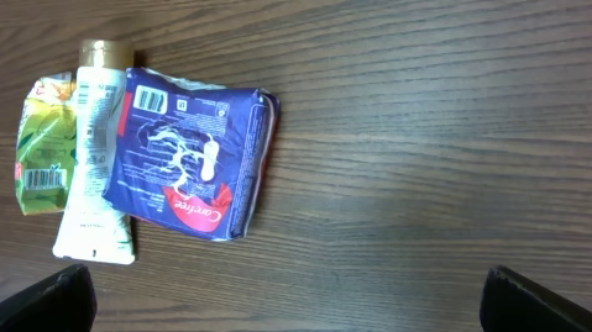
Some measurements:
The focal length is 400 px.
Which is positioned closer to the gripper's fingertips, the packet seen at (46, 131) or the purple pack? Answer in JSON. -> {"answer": "purple pack"}
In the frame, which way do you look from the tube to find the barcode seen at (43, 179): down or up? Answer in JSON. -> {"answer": "up"}
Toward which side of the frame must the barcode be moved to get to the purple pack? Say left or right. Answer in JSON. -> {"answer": "right"}
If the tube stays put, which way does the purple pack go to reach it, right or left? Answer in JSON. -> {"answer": "left"}
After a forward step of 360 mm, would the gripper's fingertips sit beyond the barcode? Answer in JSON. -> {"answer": true}
